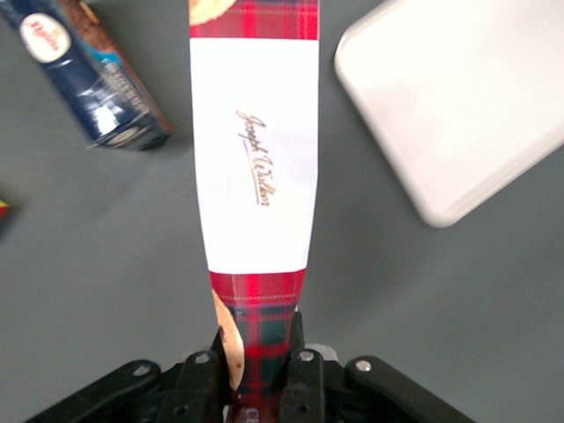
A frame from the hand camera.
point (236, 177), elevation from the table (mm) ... 296
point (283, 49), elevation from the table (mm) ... 296
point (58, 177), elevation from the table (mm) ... 0
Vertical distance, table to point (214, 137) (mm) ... 296
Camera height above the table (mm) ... 398
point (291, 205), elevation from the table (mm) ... 296
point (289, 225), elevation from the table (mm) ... 296
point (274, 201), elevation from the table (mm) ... 296
